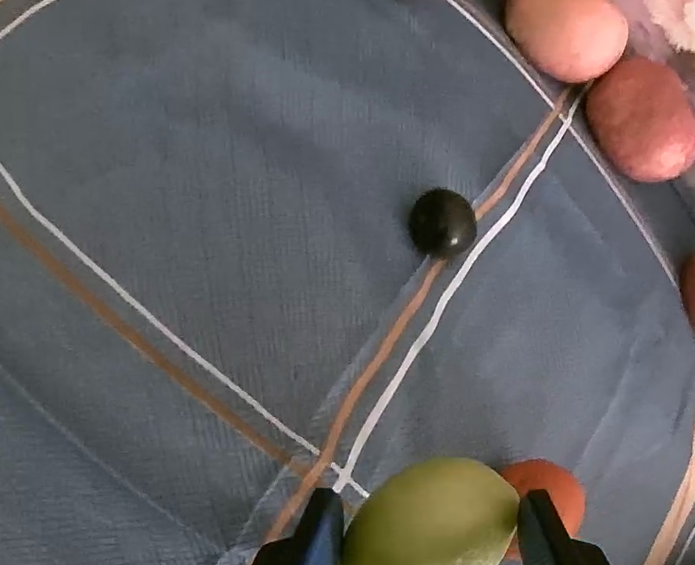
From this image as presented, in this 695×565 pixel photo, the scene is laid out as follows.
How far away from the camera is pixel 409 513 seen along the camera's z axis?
99mm

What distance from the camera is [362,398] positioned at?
0.506 feet

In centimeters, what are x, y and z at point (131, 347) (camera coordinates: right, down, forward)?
(-6.3, 1.6, 12.8)

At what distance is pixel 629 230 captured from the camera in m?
0.25

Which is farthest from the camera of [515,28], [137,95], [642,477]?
[515,28]

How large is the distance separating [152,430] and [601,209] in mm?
239

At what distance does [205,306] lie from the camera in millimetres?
140

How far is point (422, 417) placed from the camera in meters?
0.16

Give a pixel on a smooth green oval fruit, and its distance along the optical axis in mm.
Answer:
[429, 537], 95 mm

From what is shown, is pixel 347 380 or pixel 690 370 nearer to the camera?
pixel 347 380

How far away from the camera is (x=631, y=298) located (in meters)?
0.23

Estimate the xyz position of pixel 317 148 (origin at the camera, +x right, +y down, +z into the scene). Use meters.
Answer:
(-0.012, -0.049, 0.169)

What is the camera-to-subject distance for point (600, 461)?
194 mm

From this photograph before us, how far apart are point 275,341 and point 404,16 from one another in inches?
6.51

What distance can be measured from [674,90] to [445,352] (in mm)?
215

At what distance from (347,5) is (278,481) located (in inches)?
7.70

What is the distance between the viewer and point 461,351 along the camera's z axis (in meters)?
0.17

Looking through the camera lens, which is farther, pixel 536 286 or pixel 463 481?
pixel 536 286
